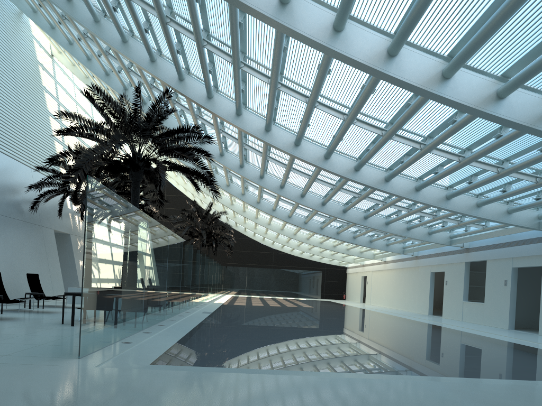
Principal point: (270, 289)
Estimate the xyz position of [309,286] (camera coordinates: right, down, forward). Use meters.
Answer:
(3.60, -0.19, 43.35)

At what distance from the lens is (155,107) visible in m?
13.6

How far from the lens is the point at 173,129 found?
13.2 meters

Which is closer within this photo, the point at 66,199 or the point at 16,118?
the point at 16,118

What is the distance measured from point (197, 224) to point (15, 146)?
14365 mm

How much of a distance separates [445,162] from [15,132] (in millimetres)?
16865

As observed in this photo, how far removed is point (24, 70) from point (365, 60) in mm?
19612

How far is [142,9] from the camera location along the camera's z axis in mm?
11372

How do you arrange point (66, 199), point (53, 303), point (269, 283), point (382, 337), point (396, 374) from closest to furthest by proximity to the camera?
point (396, 374)
point (382, 337)
point (53, 303)
point (66, 199)
point (269, 283)

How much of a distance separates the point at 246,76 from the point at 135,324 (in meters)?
6.75

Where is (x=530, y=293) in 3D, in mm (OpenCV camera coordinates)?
(10021, 189, 17847)

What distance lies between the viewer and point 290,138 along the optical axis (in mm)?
13497

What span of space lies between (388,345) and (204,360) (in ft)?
16.0

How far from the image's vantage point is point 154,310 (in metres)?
11.9

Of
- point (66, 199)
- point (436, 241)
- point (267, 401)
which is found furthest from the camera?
point (66, 199)

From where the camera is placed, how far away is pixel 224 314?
690 inches

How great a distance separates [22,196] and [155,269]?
10388 mm

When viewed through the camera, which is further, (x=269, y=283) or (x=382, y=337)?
(x=269, y=283)

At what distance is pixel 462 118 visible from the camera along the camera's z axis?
28.5 ft

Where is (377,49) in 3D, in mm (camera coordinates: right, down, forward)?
(1710, -3841, 7397)

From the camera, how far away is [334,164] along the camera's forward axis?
13.6 m

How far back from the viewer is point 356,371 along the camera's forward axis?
698 centimetres

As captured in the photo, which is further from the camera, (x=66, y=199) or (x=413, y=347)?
(x=66, y=199)
